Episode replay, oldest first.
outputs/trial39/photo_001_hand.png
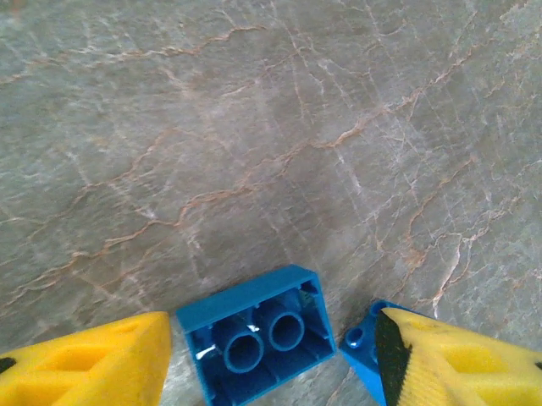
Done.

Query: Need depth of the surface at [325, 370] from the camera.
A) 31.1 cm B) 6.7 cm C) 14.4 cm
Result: C
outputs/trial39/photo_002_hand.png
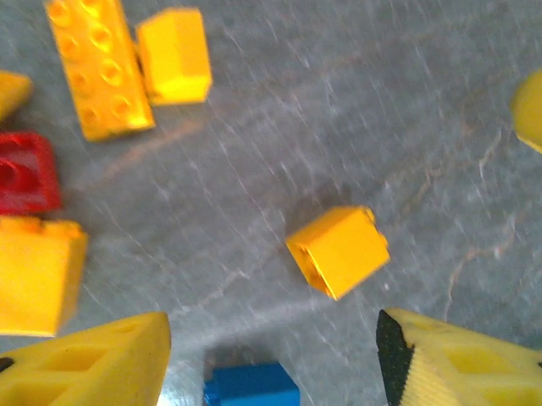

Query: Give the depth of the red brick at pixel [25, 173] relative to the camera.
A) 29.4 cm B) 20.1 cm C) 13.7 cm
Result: C
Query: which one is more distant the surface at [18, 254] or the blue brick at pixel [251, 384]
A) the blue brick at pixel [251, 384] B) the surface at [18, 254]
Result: A
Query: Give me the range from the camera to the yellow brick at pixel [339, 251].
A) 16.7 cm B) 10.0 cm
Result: A
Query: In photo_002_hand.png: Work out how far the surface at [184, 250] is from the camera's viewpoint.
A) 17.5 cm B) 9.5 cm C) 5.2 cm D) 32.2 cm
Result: A
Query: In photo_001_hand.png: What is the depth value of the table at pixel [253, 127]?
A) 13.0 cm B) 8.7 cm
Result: A
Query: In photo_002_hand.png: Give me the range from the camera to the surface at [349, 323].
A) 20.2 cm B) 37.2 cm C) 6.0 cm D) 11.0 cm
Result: A
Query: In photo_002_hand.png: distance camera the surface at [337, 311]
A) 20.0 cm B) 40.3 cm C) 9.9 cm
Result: A
